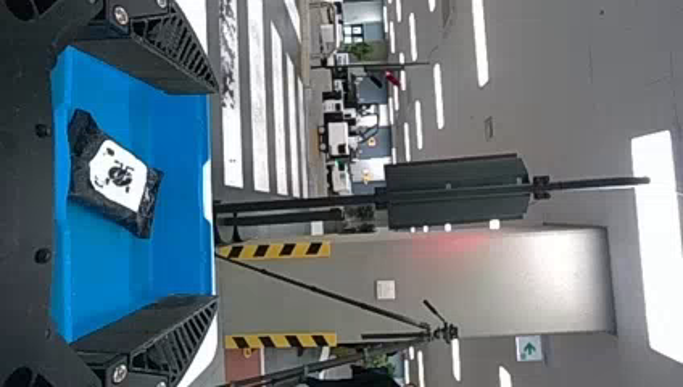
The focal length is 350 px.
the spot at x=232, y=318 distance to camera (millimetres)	2489
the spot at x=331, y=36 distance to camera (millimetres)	8290
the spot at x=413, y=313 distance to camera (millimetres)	2414
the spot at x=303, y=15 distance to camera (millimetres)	6776
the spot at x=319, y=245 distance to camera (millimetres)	2491
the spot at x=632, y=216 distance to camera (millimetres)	2156
